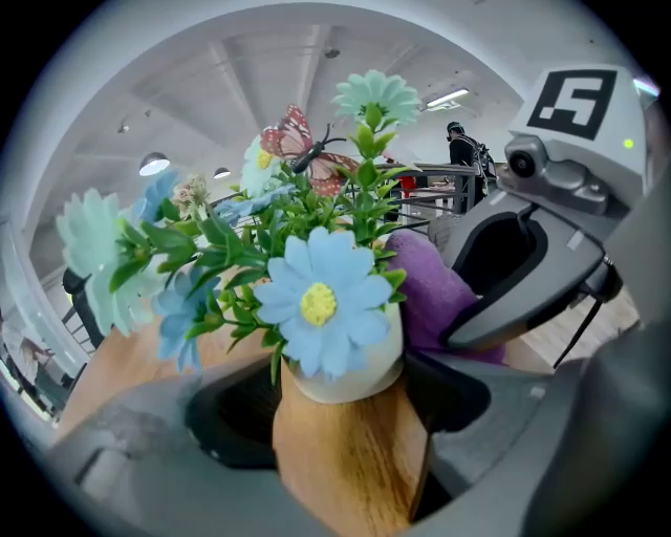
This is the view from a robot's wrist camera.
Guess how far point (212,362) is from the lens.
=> Estimated at 15.6 centimeters.
